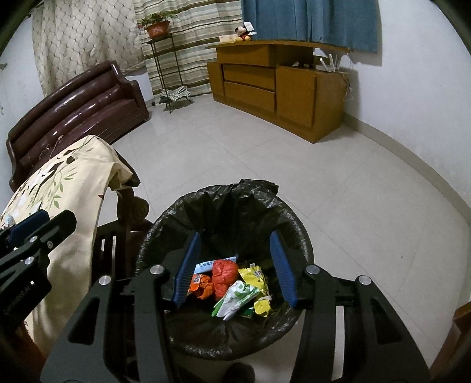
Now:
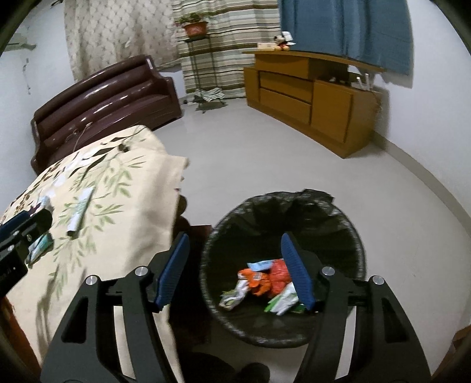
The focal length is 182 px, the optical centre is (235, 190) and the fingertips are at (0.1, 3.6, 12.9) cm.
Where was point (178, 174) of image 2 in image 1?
[102, 180]
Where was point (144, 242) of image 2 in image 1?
[65, 249]
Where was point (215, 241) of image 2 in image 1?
[148, 244]
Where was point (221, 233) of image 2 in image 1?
[154, 236]
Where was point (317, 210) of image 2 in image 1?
[254, 202]
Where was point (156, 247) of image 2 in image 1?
[76, 253]
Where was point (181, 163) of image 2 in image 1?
[106, 170]
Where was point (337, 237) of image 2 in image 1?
[280, 232]
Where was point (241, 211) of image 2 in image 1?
[173, 210]
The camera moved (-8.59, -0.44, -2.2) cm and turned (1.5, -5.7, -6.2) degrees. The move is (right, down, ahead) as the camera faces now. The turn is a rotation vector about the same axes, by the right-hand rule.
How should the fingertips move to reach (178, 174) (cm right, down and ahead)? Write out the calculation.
In image 1: (102, 180)
Lens distortion: too large to triangulate
Estimated depth ≈ 25.4 cm
Right of the camera ≈ -8.3 cm
Down from the camera ≈ -2.3 cm
Offset = (right, down, depth) − fingertips = (-8.3, -2.3, 25.4) − (0.1, 3.6, 12.9) = (-8.4, -5.9, 12.5) cm
Between the fingers? no
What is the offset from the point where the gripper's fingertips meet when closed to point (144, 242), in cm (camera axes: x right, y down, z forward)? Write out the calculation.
In image 1: (65, 249)
Lens distortion: too large to triangulate
Estimated depth ≈ 16.2 cm
Right of the camera ≈ -9.2 cm
Down from the camera ≈ 5.3 cm
Offset = (right, down, depth) − fingertips = (-9.2, 5.3, 16.2) − (0.1, 3.6, 12.9) = (-9.3, 1.7, 3.3) cm
Between the fingers? no
